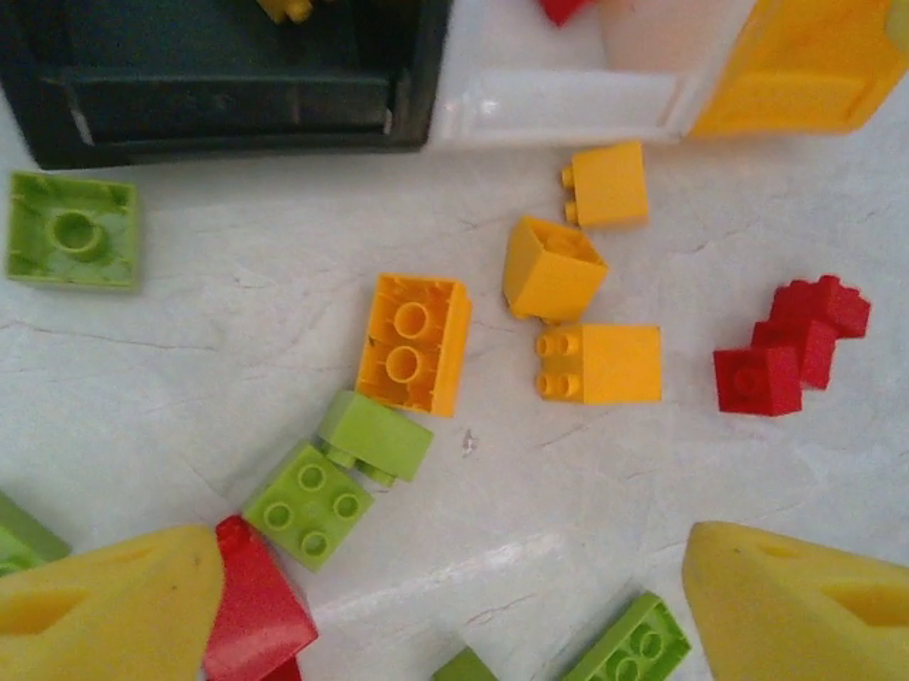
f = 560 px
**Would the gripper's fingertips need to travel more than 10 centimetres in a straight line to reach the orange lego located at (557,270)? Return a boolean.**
True

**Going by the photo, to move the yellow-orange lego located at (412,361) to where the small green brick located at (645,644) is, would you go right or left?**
Right

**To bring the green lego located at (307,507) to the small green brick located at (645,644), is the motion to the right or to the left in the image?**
Right

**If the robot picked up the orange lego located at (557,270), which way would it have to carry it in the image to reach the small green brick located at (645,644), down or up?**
Down

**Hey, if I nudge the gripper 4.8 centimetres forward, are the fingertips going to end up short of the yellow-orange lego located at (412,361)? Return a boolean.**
True

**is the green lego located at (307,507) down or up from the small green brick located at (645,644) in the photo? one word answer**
Up

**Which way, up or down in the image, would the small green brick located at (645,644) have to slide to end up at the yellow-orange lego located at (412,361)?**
Up

